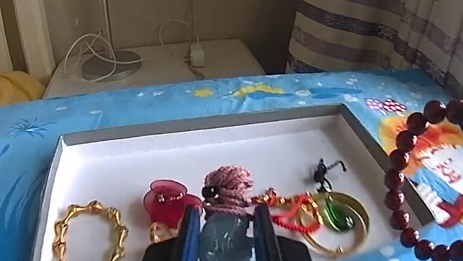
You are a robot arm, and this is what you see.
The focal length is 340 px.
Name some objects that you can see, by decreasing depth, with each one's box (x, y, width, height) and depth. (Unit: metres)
1. green pendant: [321, 197, 34, 35], 0.261 m
2. gold bangle: [297, 192, 73, 67], 0.254 m
3. red string bracelet: [250, 188, 72, 47], 0.251 m
4. red hair clip: [143, 179, 59, 51], 0.249 m

